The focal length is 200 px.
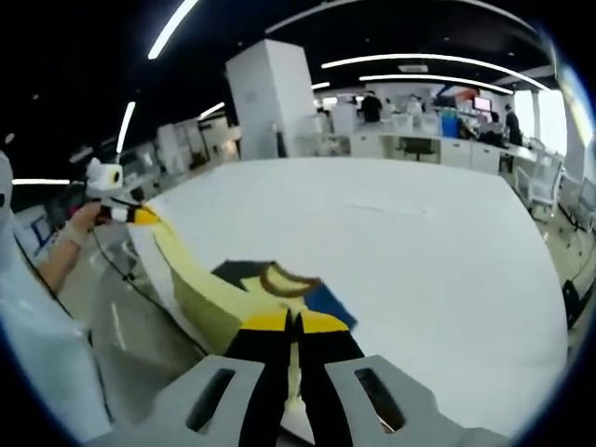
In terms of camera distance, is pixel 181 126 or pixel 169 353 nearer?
pixel 169 353

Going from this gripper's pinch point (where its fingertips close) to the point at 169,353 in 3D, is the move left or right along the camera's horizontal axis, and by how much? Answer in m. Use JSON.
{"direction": "left", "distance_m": 0.249}

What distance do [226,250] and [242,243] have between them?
0.049 meters

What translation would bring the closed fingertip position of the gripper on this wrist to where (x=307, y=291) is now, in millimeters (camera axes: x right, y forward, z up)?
(12, 226, -70)

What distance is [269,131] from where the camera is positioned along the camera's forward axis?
2.903 m

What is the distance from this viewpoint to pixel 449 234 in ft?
1.280

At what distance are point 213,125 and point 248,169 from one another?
527.7 centimetres

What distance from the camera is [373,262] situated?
38.5cm

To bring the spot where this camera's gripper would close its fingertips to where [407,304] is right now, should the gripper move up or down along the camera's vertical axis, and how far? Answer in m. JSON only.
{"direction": "down", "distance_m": 0.082}

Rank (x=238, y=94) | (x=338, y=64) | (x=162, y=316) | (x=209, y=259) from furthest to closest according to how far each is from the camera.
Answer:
(x=338, y=64) → (x=238, y=94) → (x=209, y=259) → (x=162, y=316)

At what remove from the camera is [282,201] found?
0.748 m

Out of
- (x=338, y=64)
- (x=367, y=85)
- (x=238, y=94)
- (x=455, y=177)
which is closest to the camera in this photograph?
(x=455, y=177)

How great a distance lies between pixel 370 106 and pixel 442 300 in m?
4.525

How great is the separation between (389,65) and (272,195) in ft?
20.814

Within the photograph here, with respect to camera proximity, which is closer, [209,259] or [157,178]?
[209,259]

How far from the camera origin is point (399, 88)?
188.35 inches

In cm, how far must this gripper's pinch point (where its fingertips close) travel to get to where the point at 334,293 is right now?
23.2

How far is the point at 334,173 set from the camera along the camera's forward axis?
929 millimetres

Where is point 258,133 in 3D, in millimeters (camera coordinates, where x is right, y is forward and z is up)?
(-615, 3045, 1510)

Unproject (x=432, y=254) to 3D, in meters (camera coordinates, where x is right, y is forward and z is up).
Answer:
(0.301, 0.354, -0.068)

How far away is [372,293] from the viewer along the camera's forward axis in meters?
0.319

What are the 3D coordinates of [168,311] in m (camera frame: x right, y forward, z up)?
(-0.290, 0.352, -0.202)

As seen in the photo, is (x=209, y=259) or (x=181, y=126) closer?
(x=209, y=259)

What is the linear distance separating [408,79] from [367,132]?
5.066 m

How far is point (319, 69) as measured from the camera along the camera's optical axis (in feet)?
14.546

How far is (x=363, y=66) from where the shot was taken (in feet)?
14.594

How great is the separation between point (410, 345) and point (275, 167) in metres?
1.248
